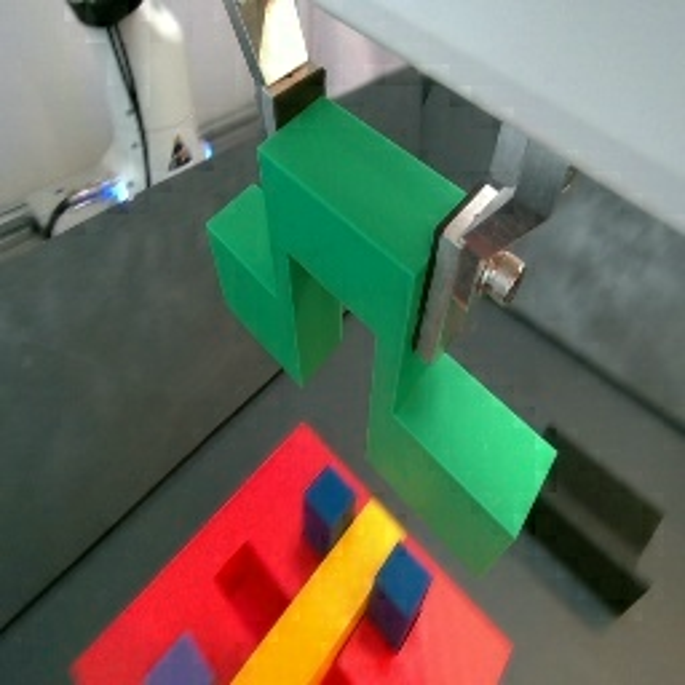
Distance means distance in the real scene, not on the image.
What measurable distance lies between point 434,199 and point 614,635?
1.341 feet

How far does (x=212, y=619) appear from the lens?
1.038 ft

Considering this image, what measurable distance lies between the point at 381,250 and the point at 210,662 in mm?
285

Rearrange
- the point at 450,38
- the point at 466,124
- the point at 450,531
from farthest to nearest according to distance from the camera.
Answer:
1. the point at 466,124
2. the point at 450,531
3. the point at 450,38

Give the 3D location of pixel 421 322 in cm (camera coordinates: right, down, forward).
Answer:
(2.7, -0.5, 13.0)

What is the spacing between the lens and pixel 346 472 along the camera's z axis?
0.392 m

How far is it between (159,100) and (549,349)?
1.899 ft

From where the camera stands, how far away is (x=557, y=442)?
0.454 meters

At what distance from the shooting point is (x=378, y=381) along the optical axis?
6.08 inches

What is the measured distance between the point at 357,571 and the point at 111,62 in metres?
0.514

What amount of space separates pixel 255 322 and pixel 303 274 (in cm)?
5.4

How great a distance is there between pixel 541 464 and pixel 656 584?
0.378m

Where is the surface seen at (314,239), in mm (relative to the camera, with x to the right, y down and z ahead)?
(-7, -26, 138)

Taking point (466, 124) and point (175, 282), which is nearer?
point (175, 282)

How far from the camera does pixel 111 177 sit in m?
0.604

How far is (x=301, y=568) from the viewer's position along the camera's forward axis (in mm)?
342

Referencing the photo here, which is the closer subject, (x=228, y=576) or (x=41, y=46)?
(x=228, y=576)

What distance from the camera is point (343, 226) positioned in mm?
124

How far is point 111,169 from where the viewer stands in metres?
0.602

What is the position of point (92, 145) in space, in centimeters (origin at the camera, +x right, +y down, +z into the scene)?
(-44.6, -27.6, 76.5)

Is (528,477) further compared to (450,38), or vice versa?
(528,477)

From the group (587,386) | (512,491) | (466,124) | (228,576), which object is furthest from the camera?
(466,124)

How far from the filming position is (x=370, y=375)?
0.532 metres
